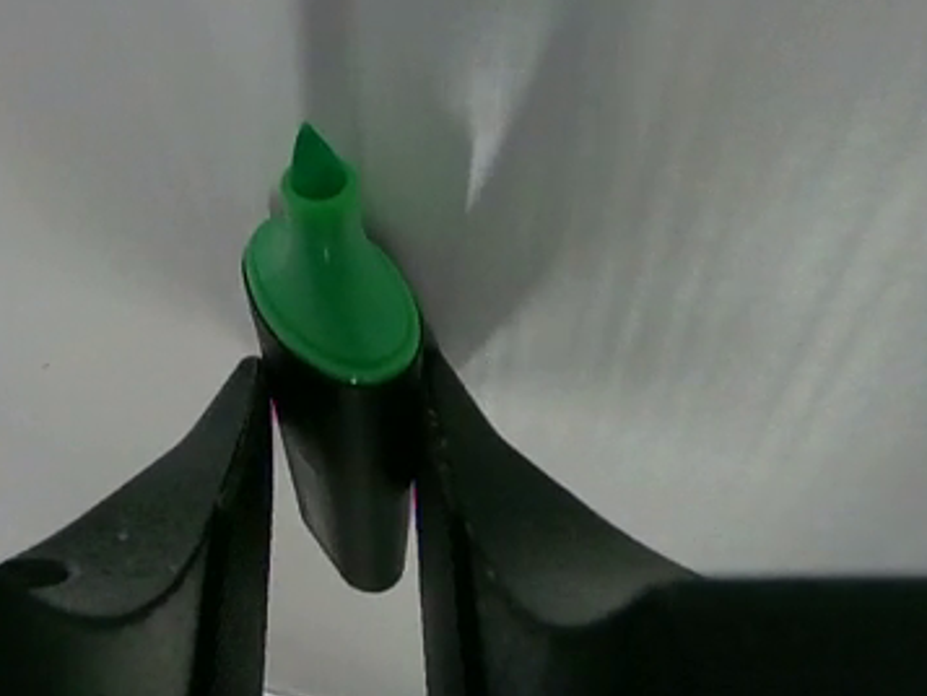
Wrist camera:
Query: Not the length, the width: how wide is the green cap in inches?
Result: 0.6 in
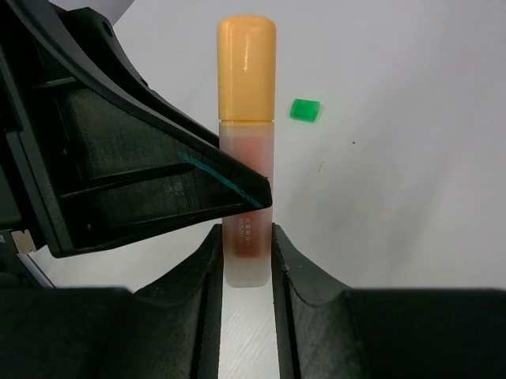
Query: Not the length, the width: how wide is the bright green cap at pixel (304, 110)?
Options: 0.8 in | 1.3 in
Result: 1.3 in
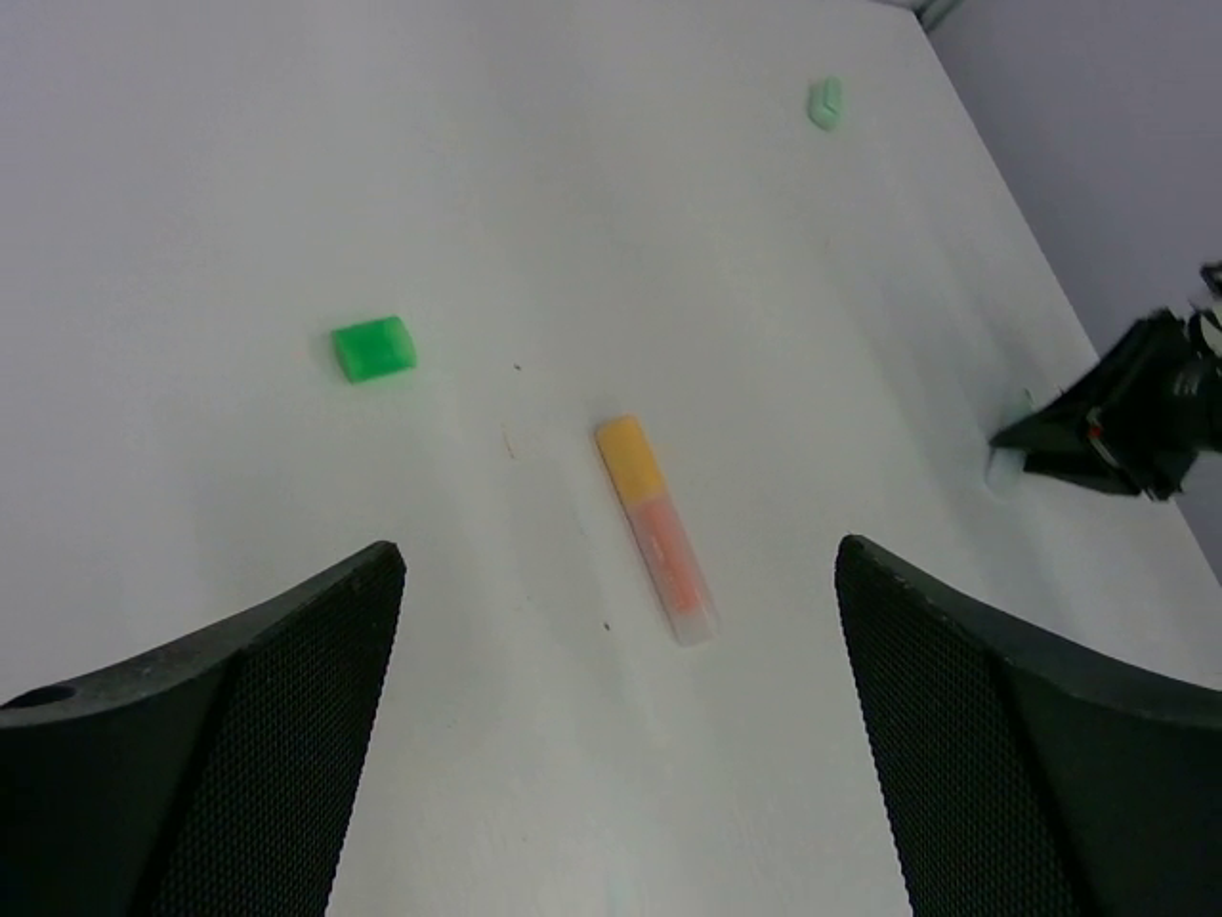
Query: Not the length, the width: how wide is the orange pen in inches?
Result: 0.9 in
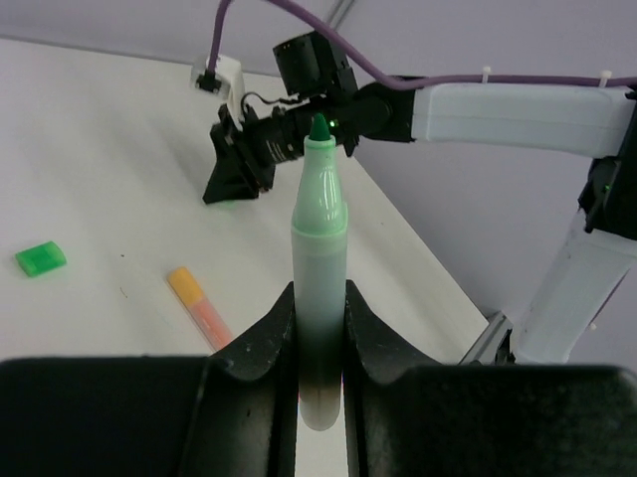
Query: Not the length, the width: how wide is the pale mint green pen at pixel (319, 218) in inches?
Result: 0.5 in
